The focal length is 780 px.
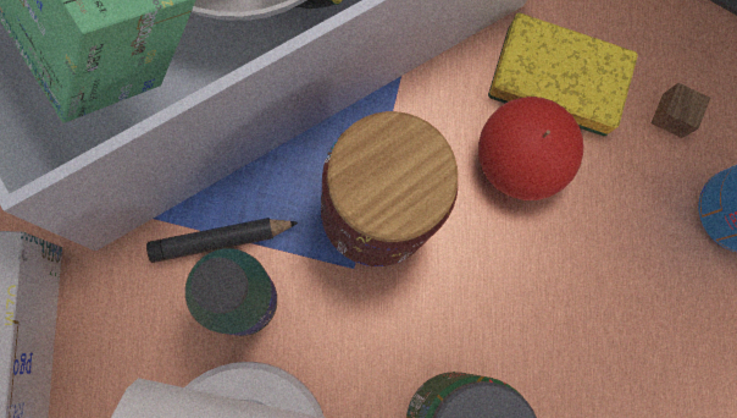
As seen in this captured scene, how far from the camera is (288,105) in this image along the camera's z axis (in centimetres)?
51.1

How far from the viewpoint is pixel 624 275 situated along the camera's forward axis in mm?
592

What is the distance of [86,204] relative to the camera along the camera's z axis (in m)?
0.463

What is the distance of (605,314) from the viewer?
58.6cm

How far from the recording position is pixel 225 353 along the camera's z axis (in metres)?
0.562

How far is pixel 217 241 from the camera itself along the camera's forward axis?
0.560 m

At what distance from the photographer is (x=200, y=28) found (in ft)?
1.965

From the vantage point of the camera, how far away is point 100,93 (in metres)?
0.439

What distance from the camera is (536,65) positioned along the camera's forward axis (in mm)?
588
